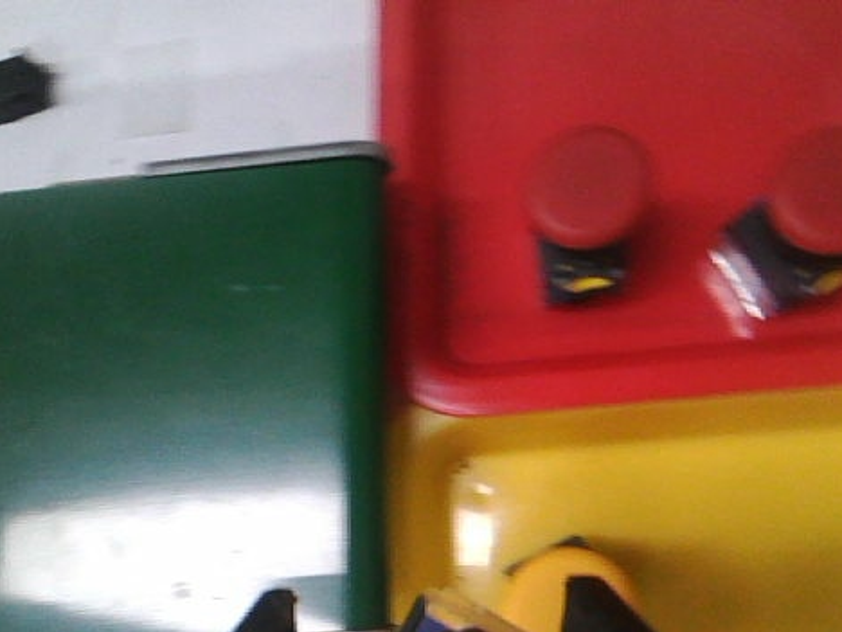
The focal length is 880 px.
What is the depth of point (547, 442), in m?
0.319
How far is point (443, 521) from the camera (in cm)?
32.3
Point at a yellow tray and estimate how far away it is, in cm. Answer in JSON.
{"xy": [808, 539], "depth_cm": 31.2}
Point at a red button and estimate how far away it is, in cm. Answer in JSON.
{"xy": [587, 188], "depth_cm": 26.0}
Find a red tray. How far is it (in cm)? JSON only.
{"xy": [711, 81], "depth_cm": 34.0}
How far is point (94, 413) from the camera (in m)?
0.278
